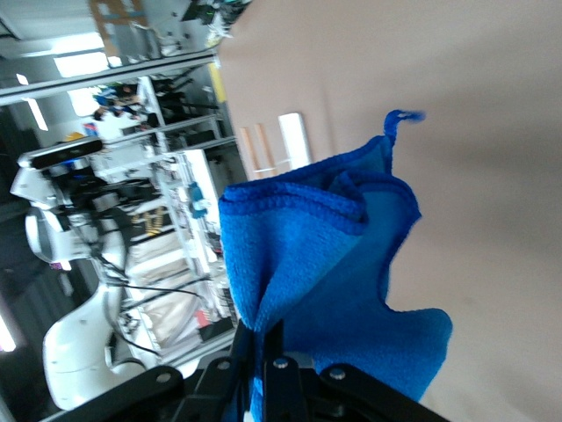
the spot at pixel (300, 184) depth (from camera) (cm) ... 14.4
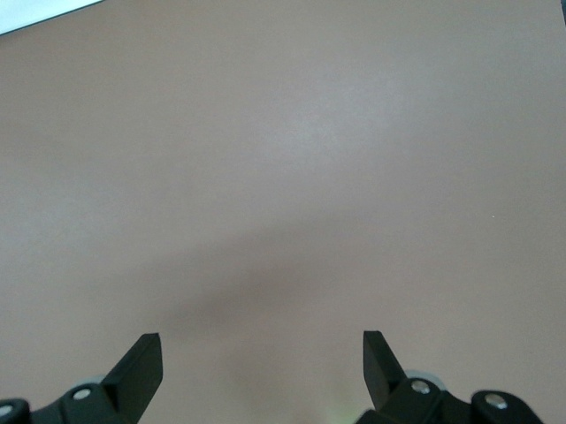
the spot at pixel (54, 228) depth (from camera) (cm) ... 66.9
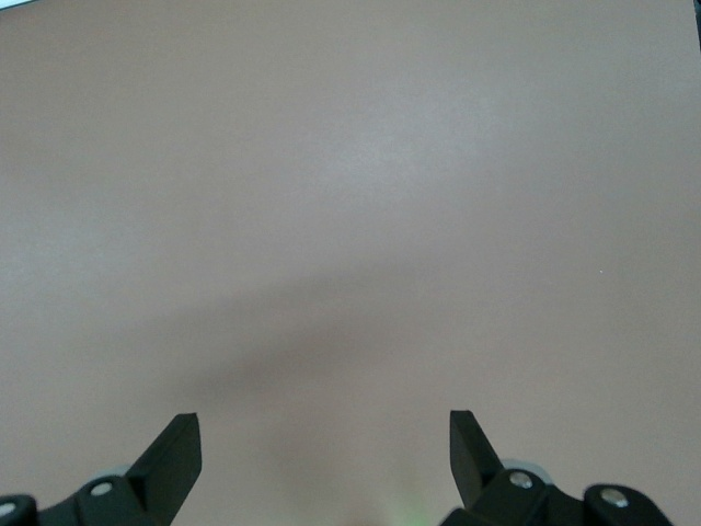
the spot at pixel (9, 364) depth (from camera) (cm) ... 66.9
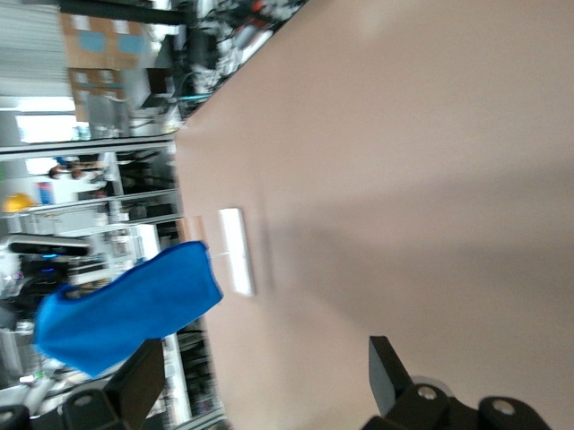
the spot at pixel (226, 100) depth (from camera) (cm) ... 88.2
